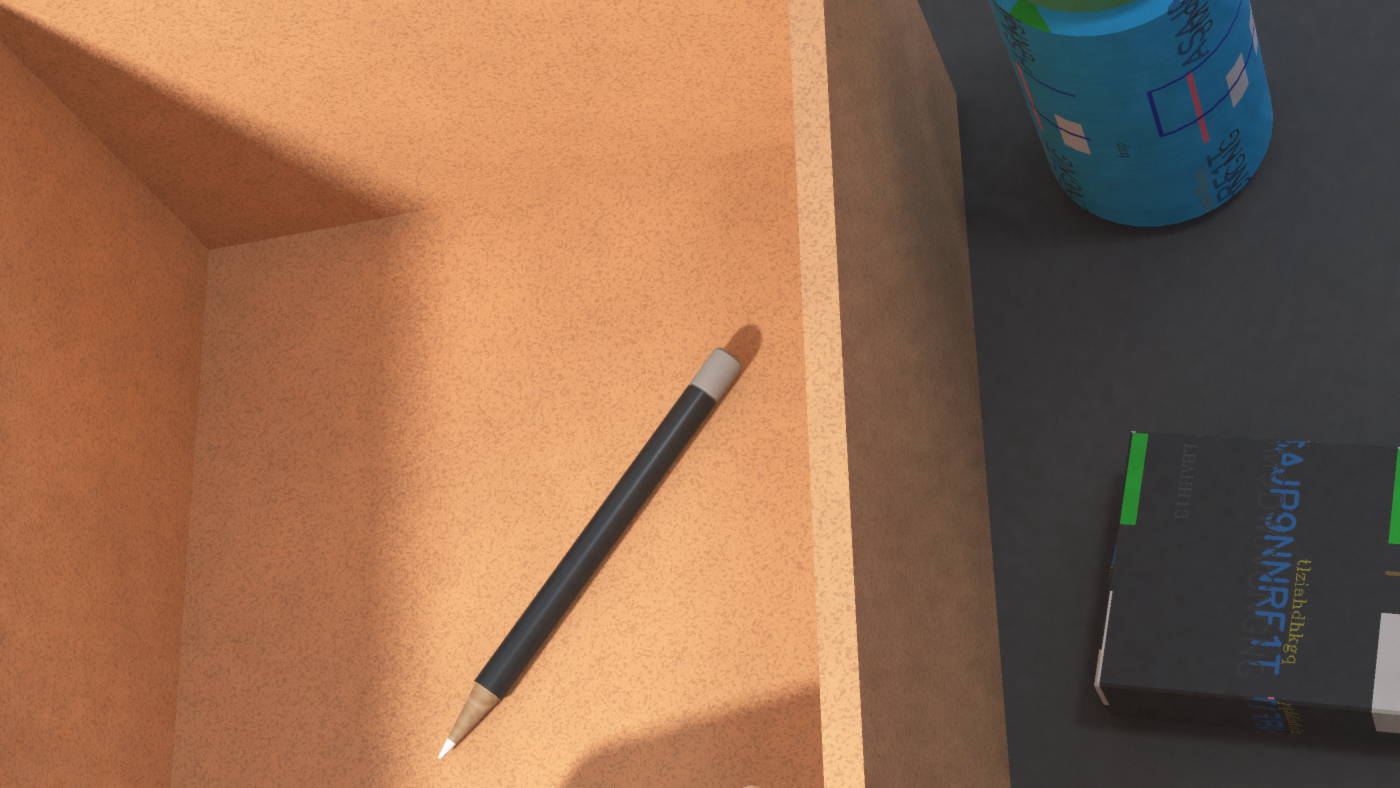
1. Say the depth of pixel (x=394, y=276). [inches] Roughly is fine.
32
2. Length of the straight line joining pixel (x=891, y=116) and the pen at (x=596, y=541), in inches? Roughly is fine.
6
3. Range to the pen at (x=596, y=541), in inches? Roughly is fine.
29
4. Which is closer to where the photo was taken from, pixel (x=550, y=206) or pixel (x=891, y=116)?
pixel (x=891, y=116)
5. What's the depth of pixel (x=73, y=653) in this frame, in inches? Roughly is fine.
29
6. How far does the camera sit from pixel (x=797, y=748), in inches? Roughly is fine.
28
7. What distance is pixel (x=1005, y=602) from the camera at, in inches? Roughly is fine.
28
